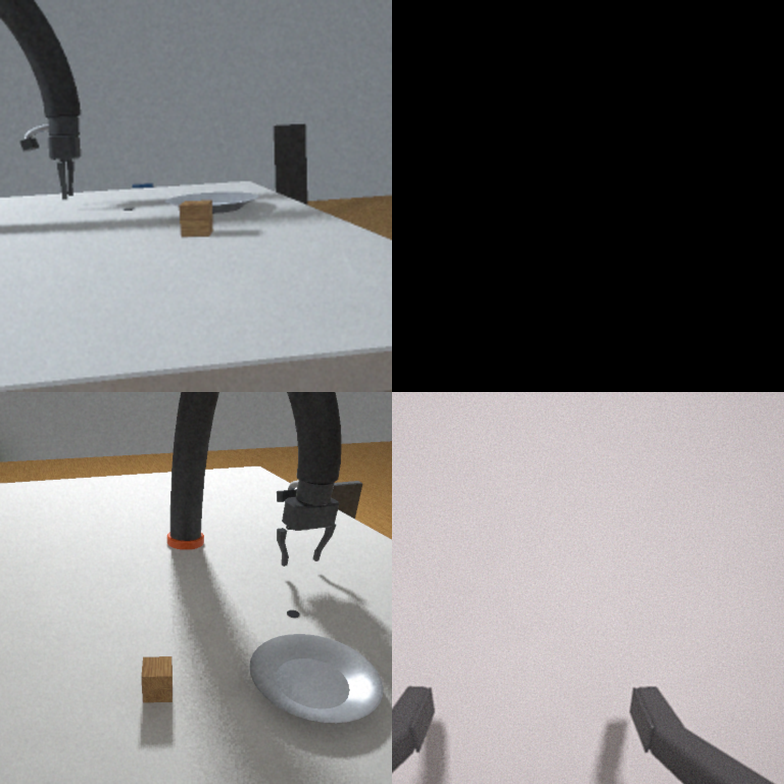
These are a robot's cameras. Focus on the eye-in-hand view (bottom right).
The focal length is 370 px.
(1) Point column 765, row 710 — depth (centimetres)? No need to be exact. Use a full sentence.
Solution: The range from the camera to point column 765, row 710 is 16 cm.
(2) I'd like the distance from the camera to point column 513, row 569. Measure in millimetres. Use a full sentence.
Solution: The distance between the lens and point column 513, row 569 is 133 mm.
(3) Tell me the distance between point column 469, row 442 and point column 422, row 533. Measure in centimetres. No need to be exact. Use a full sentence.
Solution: The actual distance between point column 469, row 442 and point column 422, row 533 is close to 4 cm.
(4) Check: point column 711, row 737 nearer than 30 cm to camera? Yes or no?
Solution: yes
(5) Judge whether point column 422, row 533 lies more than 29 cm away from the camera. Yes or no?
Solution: no
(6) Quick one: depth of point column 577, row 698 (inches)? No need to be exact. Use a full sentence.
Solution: Measured from the camera, point column 577, row 698 is 6 in away.
